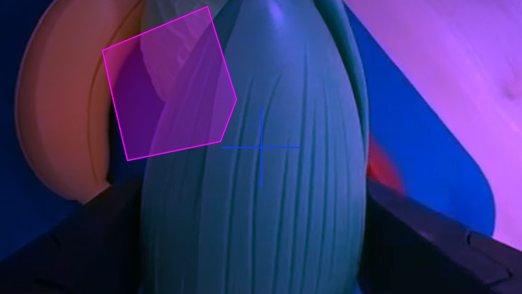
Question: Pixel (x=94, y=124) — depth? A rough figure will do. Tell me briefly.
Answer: About 16 centimeters from the camera.

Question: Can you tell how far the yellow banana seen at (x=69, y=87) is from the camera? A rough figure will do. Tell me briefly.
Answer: Close to 15 centimeters.

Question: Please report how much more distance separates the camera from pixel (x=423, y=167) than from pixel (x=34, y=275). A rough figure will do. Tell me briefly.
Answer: 13 centimeters behind.

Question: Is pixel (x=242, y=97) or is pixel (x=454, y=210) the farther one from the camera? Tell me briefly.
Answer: Pixel (x=454, y=210) lies farther out.

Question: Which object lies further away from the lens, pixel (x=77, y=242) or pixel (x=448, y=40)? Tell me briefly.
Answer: Pixel (x=448, y=40), I'd say.

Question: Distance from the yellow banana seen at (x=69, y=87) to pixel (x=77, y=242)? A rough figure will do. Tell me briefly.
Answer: Somewhere around 10 centimeters.

